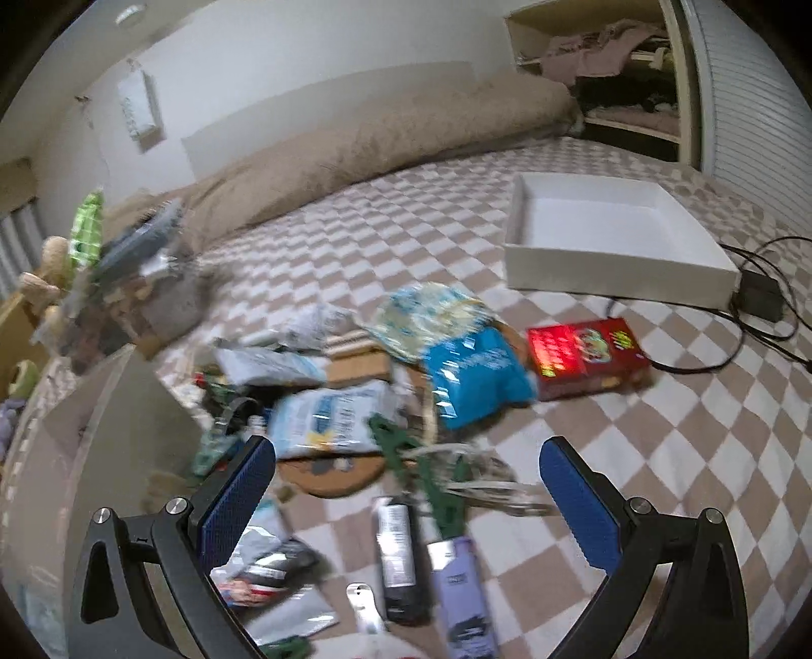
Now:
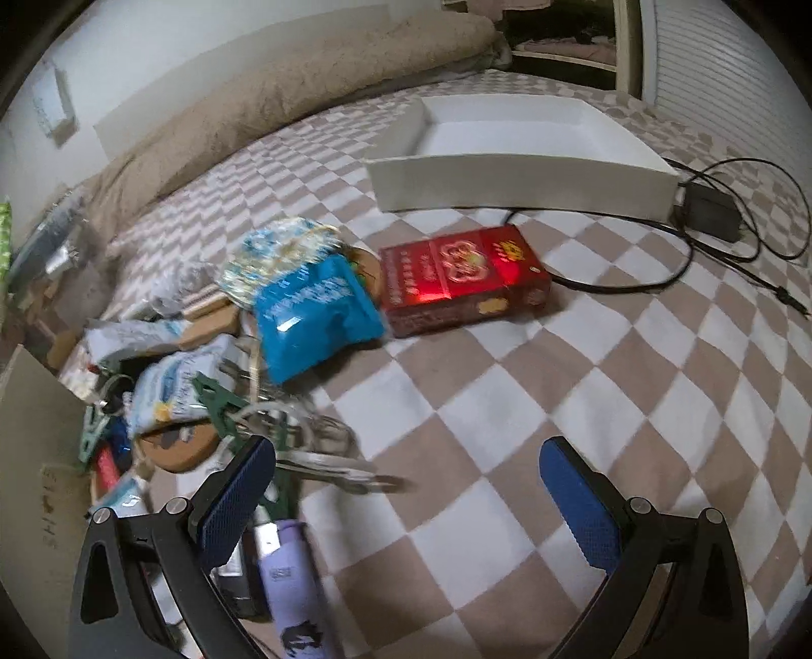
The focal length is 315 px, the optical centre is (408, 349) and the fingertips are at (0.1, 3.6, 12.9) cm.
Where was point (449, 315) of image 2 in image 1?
[581, 387]
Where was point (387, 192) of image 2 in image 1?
[519, 275]
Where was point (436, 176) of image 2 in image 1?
[559, 266]
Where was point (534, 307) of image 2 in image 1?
[634, 383]
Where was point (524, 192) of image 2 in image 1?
[624, 285]
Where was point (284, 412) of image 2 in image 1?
[460, 453]
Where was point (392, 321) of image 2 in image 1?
[540, 388]
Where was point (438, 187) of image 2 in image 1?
[559, 275]
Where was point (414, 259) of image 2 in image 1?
[556, 341]
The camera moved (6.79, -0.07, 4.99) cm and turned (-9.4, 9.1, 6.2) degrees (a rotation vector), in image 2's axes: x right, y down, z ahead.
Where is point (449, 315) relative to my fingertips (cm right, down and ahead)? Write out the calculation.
Match in image 1: (581, 387)
Lens distortion: too large to triangulate
Estimated depth ≈ 16.2 cm
Right of the camera = (x - centre x) · depth / focal length = (449 - 408) · 16.2 / 315 = 2.1 cm
Down from the camera = (y - centre y) · depth / focal length = (315 - 349) · 16.2 / 315 = -1.7 cm
From the fingertips = (right, down, depth) - fingertips = (2.1, -1.7, 16.2) - (0.1, 3.6, 12.9) = (2.0, -5.3, 3.3) cm
Between the fingers? no
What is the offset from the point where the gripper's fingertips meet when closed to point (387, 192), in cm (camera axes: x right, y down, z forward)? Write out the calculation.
Match in image 1: (519, 275)
Lens distortion: too large to triangulate
Estimated depth ≈ 24.1 cm
Right of the camera ≈ -1.8 cm
Down from the camera ≈ -13.2 cm
From the fingertips = (right, down, depth) - fingertips = (-1.8, -13.2, 24.1) - (0.1, 3.6, 12.9) = (-1.9, -16.8, 11.2) cm
Between the fingers? no
